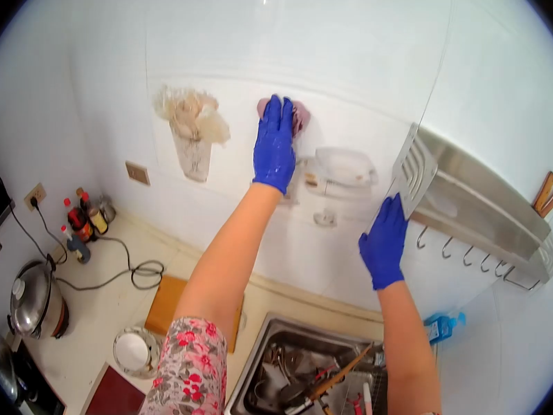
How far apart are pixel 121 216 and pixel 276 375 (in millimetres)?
998

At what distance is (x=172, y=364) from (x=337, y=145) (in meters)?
0.419

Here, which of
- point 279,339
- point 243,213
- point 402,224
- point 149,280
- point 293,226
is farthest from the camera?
point 279,339

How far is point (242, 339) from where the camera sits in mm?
603

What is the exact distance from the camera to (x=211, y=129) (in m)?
0.429

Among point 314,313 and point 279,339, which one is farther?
point 279,339

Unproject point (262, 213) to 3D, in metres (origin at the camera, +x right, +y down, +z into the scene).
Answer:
(-0.021, 0.009, 0.323)

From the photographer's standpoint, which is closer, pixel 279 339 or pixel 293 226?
pixel 293 226

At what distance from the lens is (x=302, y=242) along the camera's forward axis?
565 millimetres

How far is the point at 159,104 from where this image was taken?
42.1 centimetres

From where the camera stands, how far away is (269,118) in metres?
0.347

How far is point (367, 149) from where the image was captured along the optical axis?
1.161 feet

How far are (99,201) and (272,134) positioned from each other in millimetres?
962

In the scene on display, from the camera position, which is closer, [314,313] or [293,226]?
[293,226]

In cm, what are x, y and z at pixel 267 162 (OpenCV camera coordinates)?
(-1.6, -7.6, 35.3)

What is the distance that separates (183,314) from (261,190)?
22.3 cm

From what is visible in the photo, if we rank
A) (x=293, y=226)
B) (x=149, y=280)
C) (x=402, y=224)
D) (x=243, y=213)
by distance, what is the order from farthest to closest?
1. (x=149, y=280)
2. (x=293, y=226)
3. (x=402, y=224)
4. (x=243, y=213)

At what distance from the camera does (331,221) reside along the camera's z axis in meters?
0.482

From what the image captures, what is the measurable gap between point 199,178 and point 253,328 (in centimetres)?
51.3

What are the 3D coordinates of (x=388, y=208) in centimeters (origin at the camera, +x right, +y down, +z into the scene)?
(22.3, 0.2, 38.4)

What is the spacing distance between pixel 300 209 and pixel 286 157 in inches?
6.79

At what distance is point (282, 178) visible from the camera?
0.351 m

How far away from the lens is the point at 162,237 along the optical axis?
84.1 centimetres
